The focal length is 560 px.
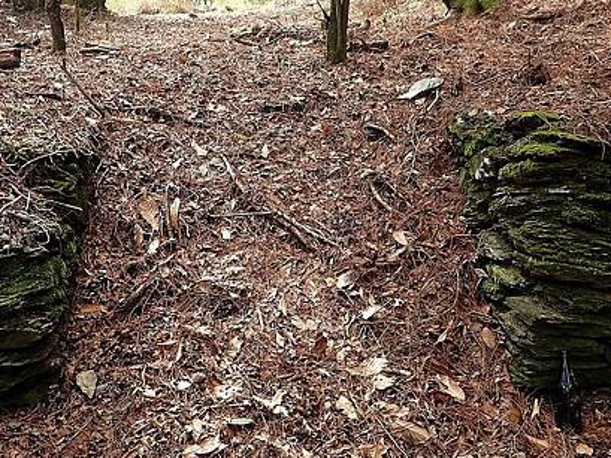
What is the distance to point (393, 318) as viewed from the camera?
3.87 meters

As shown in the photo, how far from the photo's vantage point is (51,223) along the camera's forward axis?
344cm

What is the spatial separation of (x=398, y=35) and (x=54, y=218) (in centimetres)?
517

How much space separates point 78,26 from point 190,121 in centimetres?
366

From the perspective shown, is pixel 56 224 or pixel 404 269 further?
pixel 404 269

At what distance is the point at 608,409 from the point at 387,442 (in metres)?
1.34

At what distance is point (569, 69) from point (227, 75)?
3.45 metres

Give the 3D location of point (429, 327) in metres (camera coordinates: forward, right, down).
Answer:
(3.83, 0.82, 0.66)

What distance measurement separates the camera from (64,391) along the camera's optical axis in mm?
3257

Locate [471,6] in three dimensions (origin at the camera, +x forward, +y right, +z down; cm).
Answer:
(702, 207, -279)

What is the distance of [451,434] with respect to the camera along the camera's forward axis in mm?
3354

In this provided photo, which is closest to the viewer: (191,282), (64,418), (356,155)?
(64,418)

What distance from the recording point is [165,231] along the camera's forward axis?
13.9 ft

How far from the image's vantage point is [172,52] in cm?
693

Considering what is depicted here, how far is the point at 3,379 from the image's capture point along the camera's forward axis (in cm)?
307

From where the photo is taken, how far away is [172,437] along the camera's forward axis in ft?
10.4

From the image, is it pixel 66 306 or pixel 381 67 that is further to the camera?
pixel 381 67

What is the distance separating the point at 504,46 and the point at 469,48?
1.21 ft

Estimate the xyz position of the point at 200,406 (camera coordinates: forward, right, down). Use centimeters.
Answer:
(332, -62, 105)

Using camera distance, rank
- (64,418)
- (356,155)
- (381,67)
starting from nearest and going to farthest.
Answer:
(64,418), (356,155), (381,67)

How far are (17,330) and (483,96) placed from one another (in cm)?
406

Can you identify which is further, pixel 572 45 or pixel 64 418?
pixel 572 45

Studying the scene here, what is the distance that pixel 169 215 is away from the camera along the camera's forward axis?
4.34 m
